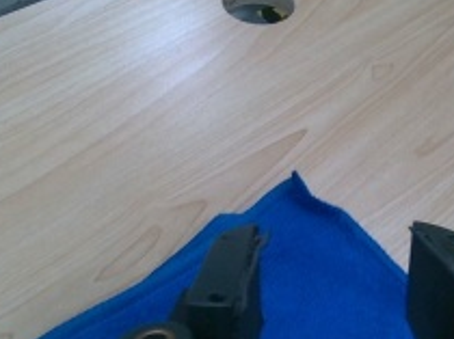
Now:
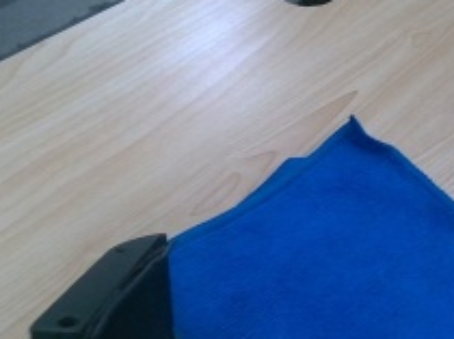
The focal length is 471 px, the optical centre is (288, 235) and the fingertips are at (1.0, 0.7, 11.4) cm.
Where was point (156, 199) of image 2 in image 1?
[54, 257]
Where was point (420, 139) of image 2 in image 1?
[375, 192]
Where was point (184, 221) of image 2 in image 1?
[86, 288]
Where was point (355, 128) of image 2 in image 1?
[298, 185]
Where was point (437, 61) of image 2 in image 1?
[398, 99]
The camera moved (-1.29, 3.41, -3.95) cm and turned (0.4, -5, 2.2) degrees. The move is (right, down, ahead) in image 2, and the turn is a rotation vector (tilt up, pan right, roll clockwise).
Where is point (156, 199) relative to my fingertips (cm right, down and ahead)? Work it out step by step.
In image 1: (54, 257)
Lens distortion: small
Without the rotation = (54, 257) rotated by (-0.4, 5, -2.2) degrees = (104, 267)
Shift in y = 267 − 199 = 68 px
Pixels from centre = 267 − 235 = 32 px
Depth = (focal length × move down − pixels from centre × move ahead) ÷ shift = (471 × 3.41 − 32 × (-3.95)) ÷ 68 = (1606.11 − (-126.4)) ÷ 68 = 1732.51 ÷ 68 = 25.5 cm
Right of the camera = (x − centre x) × depth ÷ focal length = (156 − 288) × 25.5 ÷ 471 = -7.1 cm
Down from the camera = (y − centre y) × depth ÷ focal length = (199 − 235) × 25.5 ÷ 471 = -1.9 cm
From the fingertips = (right, down, depth) − fingertips = (-7.1, -1.9, 25.5) − (1.0, 0.7, 11.4) = (-8.1, -2.6, 14.1) cm
If I closed now, would that point be between the fingertips? no
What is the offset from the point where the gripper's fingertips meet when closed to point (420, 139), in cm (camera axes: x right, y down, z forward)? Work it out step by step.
In image 1: (375, 192)
Lens distortion: small
Without the rotation = (375, 192) rotated by (-0.4, 5, -2.2) degrees = (417, 190)
Shift in y = 190 − 139 = 51 px
Pixels from centre = 190 − 235 = -45 px
Depth = (focal length × move down − pixels from centre × move ahead) ÷ shift = (471 × 3.41 − (-45) × (-3.95)) ÷ 51 = (1606.11 − 177.75) ÷ 51 = 1428.36 ÷ 51 = 28.0 cm
Right of the camera = (x − centre x) × depth ÷ focal length = (420 − 288) × 28.0 ÷ 471 = 7.8 cm
Down from the camera = (y − centre y) × depth ÷ focal length = (139 − 235) × 28.0 ÷ 471 = -5.7 cm
From the fingertips = (right, down, depth) − fingertips = (7.8, -5.7, 28.0) − (1.0, 0.7, 11.4) = (6.8, -6.4, 16.6) cm
If I closed now, would that point be between the fingertips? no
